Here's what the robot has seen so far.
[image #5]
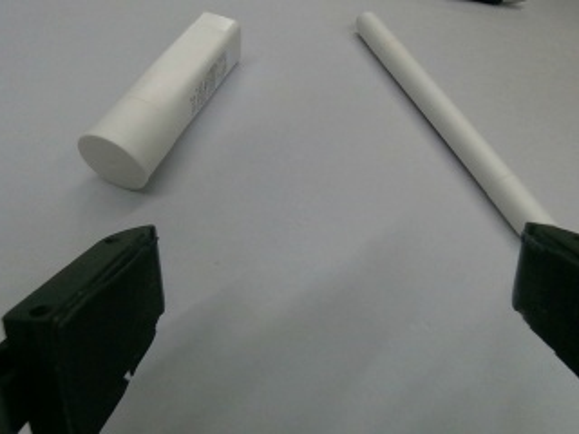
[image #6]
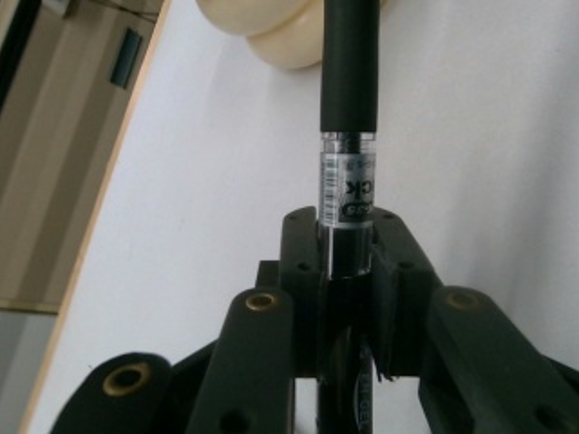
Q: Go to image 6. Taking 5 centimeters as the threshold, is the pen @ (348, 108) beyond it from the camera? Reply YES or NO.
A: YES
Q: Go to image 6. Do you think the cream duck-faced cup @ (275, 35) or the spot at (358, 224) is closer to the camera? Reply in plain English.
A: Comparing how far the cream duck-faced cup @ (275, 35) and the spot at (358, 224) are from the camera, the nearer is the spot at (358, 224).
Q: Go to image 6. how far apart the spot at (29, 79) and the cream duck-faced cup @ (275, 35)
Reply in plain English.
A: The vector from the spot at (29, 79) to the cream duck-faced cup @ (275, 35) has a length of 138.1 centimeters.
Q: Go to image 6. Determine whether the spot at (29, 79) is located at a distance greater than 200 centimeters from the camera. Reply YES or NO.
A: NO
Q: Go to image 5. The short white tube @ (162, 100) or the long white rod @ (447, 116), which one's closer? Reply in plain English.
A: Checking the long white rod @ (447, 116) against the short white tube @ (162, 100), the one with less depth is the short white tube.
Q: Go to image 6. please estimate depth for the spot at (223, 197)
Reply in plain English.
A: The image puts the spot at (223, 197) at a depth of 25.0 centimeters.
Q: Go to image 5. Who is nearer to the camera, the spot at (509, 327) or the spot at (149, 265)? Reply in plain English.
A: For the spot at (509, 327) versus the spot at (149, 265), closer to the camera is the spot at (149, 265).
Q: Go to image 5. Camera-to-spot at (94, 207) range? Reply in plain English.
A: The depth of the spot at (94, 207) is 14.0 centimeters.
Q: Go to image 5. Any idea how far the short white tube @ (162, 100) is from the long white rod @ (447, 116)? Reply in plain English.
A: Straight-line distance, the short white tube @ (162, 100) to the long white rod @ (447, 116): 11.8 centimeters.
